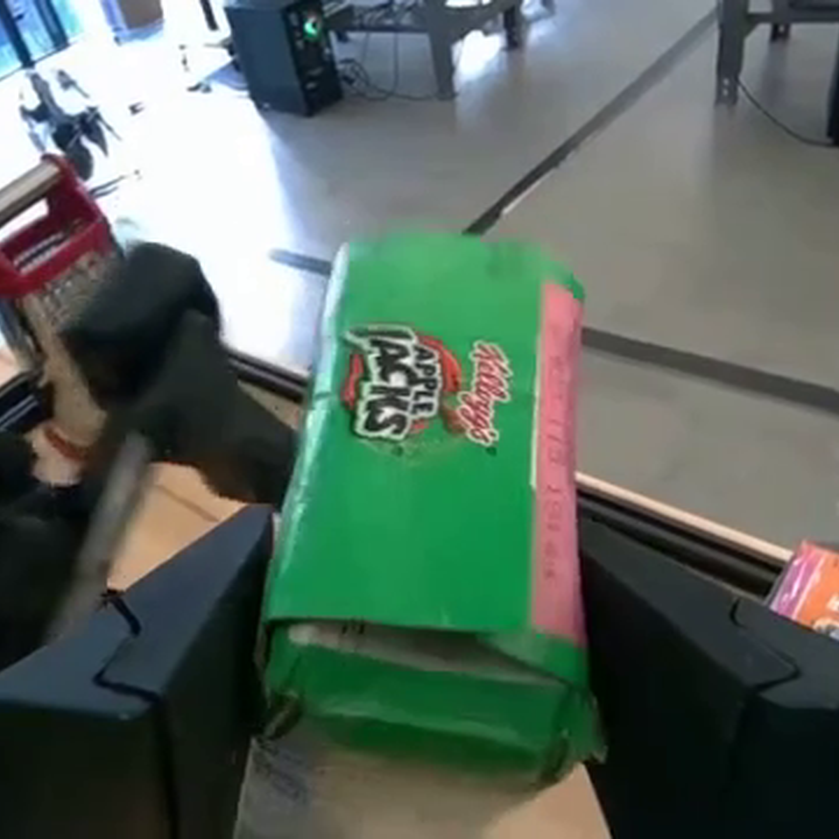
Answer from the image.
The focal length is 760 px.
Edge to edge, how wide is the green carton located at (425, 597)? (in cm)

3.2 cm, roughly.

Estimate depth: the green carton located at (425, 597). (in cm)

I'd say 7.5 cm.

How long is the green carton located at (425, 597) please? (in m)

0.063 m or so.

